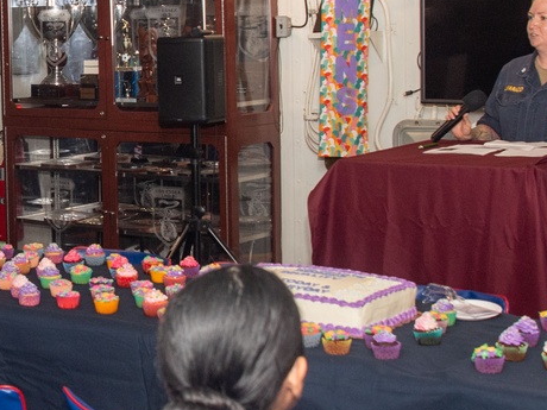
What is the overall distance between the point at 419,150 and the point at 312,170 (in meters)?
2.08

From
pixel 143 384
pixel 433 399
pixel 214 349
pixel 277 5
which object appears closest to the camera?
pixel 214 349

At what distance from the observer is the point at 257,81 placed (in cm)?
661

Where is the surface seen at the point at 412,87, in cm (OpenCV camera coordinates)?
(74, -63, 611)

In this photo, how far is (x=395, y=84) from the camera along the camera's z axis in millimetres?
6162

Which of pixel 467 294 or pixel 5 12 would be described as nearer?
pixel 467 294

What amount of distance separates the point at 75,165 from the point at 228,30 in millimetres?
1502

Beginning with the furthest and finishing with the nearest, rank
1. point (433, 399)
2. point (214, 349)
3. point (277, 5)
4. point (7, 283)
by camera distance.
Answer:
point (277, 5) → point (7, 283) → point (433, 399) → point (214, 349)

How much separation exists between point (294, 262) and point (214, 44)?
1.46 m

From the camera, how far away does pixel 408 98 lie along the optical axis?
20.1 ft

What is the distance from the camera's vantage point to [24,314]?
3322 mm

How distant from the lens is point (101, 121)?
6.88 meters

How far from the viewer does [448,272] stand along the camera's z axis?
166 inches

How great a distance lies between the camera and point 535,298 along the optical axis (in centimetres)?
394

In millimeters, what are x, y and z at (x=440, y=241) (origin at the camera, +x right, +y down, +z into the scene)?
(621, 137, 4205)

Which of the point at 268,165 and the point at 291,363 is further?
the point at 268,165

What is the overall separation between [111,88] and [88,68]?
1.15 ft

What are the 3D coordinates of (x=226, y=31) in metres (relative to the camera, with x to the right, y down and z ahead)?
(-0.25, -0.95, 6.27)

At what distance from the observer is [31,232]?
7.67 metres

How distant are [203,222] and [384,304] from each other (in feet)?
10.5

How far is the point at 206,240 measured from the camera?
6.32 meters

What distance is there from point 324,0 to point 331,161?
90 centimetres

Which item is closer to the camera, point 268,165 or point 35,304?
point 35,304
